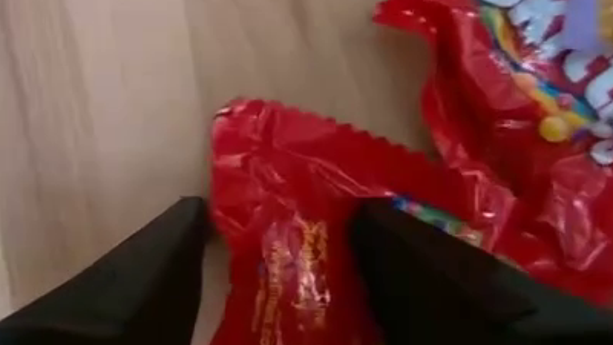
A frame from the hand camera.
<question>In which direction, left or right, would the red candy packet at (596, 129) need to slide to be horizontally centred in this wrist-camera image?</question>
<answer>left</answer>
<question>up or down in the image to move the gripper away from the red candy packet?</question>
<answer>down</answer>
